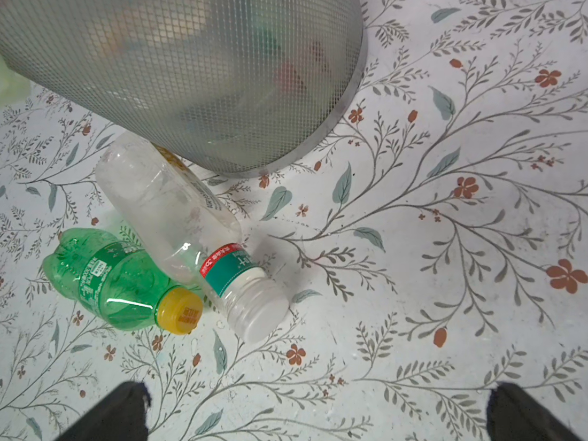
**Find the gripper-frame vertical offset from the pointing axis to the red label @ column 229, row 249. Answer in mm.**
Down: 61 mm

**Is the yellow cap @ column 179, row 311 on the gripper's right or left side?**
Left

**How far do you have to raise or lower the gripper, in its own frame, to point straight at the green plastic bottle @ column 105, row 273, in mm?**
Down: 86 mm

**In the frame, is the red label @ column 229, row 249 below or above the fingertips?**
Above

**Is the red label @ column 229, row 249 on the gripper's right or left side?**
Left

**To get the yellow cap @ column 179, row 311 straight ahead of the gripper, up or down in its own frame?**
Down

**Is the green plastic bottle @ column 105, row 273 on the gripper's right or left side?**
Left

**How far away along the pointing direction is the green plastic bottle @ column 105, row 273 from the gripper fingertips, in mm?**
Around 164 mm

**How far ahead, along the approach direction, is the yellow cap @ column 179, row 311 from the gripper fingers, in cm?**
Around 14 cm

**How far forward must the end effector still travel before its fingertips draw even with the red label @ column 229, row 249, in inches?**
Around 6 in

